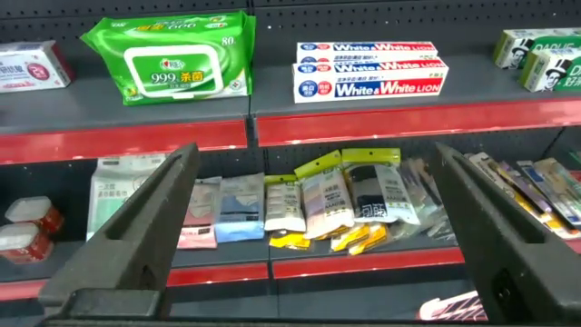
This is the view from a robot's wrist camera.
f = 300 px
The camera's distance to the green wipes pack at (178, 57) comes out to 36.6 centimeters.
The longest side of the long white carton at (328, 81) is approximately 19.8 centimeters.
Measured across, the long white carton at (328, 81) comes to 4.5 centimeters.
The 3D distance between the green wipes pack at (178, 57) and the long white carton at (328, 81) comes to 18.7 centimeters.
The long white carton at (328, 81) is at a depth of 38.5 centimeters.
